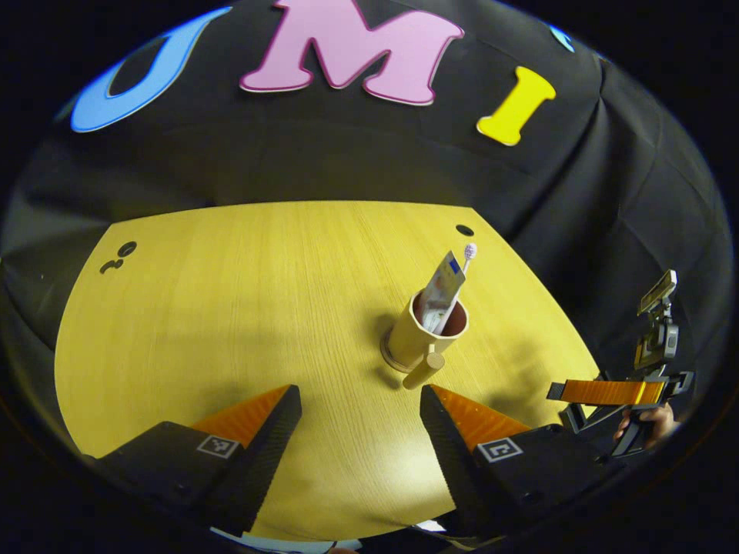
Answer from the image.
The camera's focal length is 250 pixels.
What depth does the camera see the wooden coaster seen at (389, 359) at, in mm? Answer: Roughly 339 mm from the viewpoint.
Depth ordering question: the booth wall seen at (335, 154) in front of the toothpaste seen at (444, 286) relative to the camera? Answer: No.
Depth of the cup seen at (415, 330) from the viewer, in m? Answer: Looks like 0.273 m.
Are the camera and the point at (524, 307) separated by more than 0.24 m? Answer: Yes.
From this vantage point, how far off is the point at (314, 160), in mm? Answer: About 452 mm from the camera.
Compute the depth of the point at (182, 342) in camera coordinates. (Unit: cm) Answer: It's 27.7 cm away.
